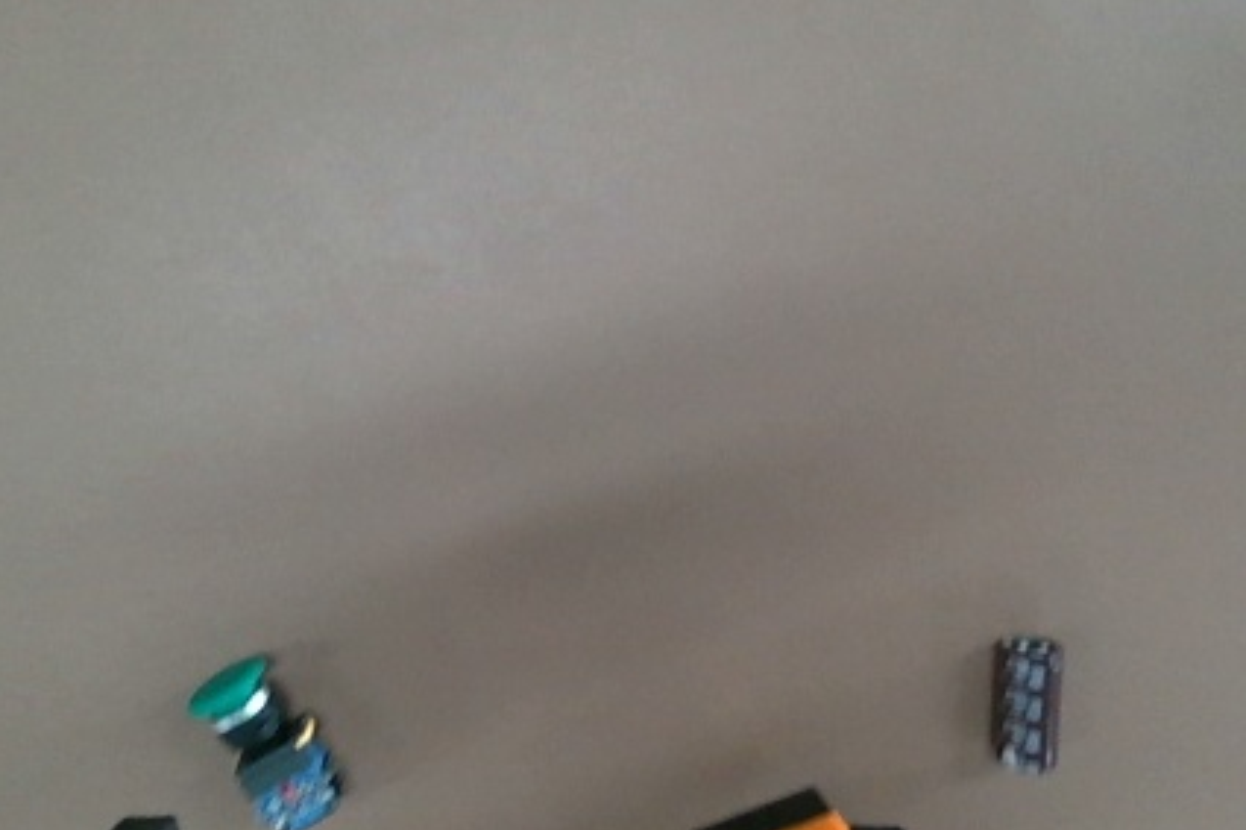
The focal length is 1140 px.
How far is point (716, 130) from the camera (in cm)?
52.5
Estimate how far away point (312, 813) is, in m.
0.520
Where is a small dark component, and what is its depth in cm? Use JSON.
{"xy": [1024, 699], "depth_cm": 56.1}
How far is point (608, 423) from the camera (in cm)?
53.8
